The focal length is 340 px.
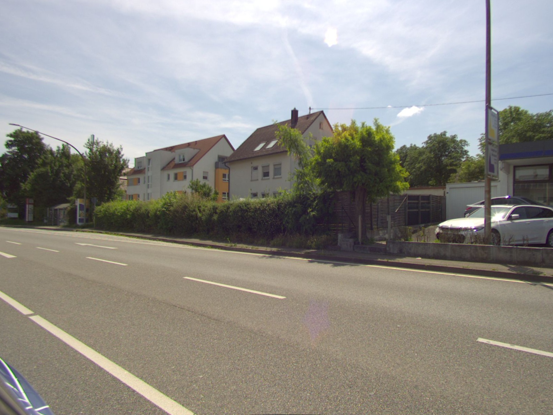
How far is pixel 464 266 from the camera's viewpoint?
7893 millimetres

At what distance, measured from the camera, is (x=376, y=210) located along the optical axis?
14.3 meters

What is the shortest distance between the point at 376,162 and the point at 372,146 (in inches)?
21.4

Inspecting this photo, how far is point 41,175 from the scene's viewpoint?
44987 mm

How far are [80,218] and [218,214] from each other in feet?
93.5

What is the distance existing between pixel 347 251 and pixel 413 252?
223cm

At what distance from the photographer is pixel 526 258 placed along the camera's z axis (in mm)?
8007

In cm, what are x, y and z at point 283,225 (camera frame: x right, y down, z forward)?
(29, 70, 1364)

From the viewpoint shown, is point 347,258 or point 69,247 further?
point 69,247

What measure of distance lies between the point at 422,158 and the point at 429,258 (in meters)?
38.5

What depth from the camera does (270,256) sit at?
1137 centimetres

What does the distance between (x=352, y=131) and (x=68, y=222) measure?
3922cm

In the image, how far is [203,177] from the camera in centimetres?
5182

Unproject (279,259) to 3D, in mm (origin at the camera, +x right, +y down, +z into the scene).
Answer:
(108, 1546, 10493)

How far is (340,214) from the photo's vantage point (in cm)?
1290

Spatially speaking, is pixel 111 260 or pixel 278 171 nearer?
pixel 111 260

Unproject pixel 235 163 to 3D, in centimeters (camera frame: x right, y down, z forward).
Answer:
(-466, -501, 4009)

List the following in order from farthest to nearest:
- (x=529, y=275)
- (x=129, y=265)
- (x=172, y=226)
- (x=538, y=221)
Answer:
(x=172, y=226), (x=538, y=221), (x=129, y=265), (x=529, y=275)

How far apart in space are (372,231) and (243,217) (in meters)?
5.52

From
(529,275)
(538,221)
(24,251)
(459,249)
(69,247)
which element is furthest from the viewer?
(69,247)

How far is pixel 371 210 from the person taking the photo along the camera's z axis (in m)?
13.9

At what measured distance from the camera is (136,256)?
40.4 ft

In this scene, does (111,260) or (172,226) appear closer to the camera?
(111,260)
